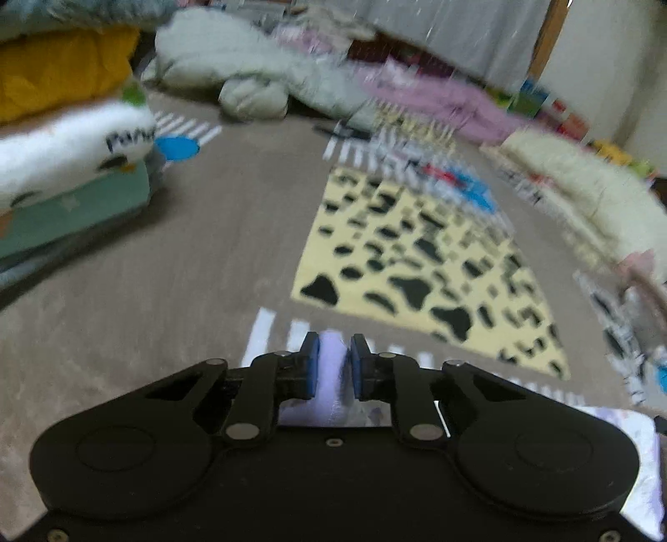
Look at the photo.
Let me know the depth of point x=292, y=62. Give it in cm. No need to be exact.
Its depth is about 49 centimeters.

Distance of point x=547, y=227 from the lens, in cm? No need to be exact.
Around 60 centimeters.

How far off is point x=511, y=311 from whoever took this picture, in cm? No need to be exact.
Somewhere near 30 centimeters.

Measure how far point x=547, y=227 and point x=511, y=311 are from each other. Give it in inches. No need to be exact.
Estimated: 18 inches.

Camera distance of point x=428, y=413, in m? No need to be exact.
0.07 meters, roughly.

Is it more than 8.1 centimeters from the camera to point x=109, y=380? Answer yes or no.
yes

